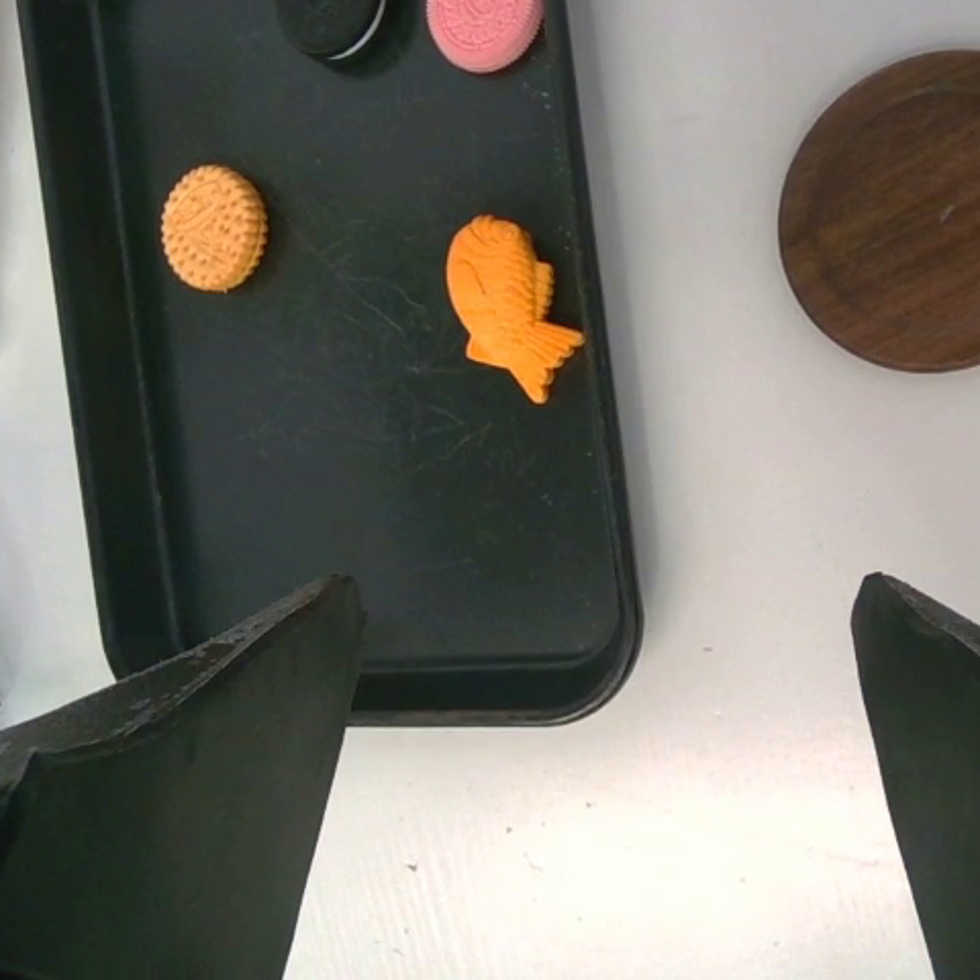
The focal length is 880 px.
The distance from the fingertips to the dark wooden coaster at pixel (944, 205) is 166mm.
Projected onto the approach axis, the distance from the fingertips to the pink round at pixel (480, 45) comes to 221mm.
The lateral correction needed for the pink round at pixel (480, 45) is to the left.
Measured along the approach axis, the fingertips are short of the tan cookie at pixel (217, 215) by 216mm.
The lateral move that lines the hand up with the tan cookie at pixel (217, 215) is 153mm to the left.
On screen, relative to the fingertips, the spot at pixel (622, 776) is lower.
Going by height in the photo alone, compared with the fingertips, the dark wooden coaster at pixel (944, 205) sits higher.
